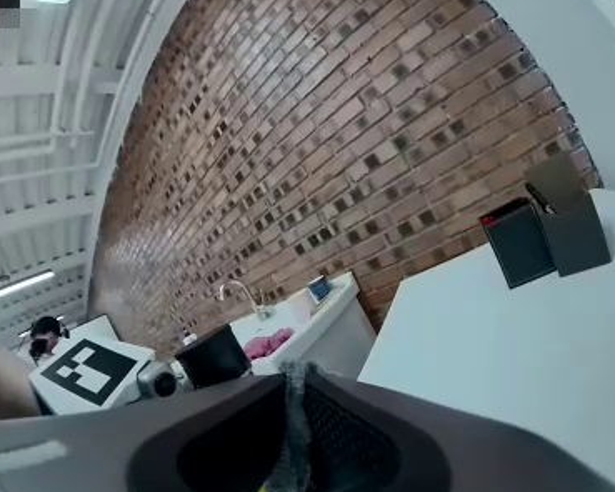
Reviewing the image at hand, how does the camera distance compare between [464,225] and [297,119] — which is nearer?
[464,225]

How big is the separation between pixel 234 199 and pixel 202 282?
0.63 m

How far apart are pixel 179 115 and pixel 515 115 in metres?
1.43

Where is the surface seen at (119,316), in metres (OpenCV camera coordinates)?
(-2.589, 0.959, 2.893)

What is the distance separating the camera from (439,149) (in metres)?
0.65

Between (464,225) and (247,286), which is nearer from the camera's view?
(464,225)

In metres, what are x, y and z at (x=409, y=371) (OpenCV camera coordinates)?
(0.146, 0.178, 0.324)

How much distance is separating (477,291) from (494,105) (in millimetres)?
511

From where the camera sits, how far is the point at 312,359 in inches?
24.69

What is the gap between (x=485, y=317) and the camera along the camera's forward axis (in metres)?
0.33

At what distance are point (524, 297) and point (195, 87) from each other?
1.43 m

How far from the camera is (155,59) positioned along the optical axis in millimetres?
1171

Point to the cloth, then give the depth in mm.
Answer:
[290,436], 96 mm

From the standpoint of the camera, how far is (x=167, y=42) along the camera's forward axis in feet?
3.56

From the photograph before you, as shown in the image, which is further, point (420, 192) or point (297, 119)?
point (297, 119)

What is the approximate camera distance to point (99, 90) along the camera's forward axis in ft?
4.30

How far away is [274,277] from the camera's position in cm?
112.0

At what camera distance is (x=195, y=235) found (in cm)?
134.6
